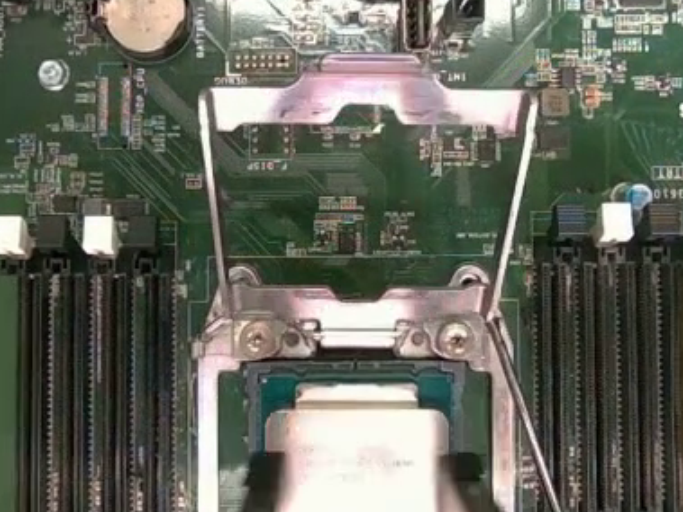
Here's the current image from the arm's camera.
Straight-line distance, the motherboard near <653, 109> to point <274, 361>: 11 centimetres.
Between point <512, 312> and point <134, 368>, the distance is 9 centimetres.
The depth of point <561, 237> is 16 centimetres.
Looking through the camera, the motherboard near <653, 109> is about 18 centimetres away.
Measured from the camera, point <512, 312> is 18 centimetres away.
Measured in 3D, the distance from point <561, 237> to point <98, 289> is 11 centimetres.
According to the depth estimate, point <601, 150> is 18 centimetres from the camera.
